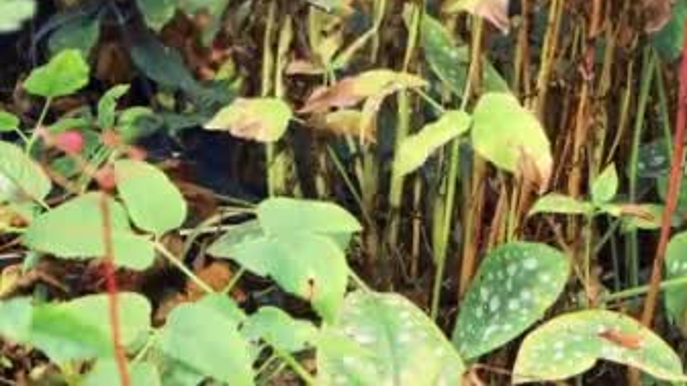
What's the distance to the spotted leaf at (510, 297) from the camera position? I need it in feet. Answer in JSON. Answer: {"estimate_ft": 6.2}
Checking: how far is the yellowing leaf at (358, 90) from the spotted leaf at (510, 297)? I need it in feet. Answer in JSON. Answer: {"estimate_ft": 0.5}
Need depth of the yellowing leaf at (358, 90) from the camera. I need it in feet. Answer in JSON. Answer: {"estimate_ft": 6.2}
